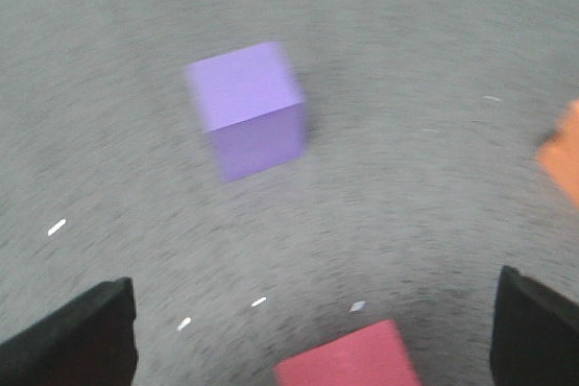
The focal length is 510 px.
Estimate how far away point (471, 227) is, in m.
0.342
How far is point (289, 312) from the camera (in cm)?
31.6
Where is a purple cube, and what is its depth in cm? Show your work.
Position in the image: (245, 90)
Opposite edges: (232, 52), (272, 165)
Size in pixels = √((272 − 232)² + (165 − 52)²) = 120 px
Physical size ≈ 8.2 cm
Depth = focal length × physical size / size in pixels = 510 × 8.2 / 120 = 34.9 cm
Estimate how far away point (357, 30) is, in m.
0.444
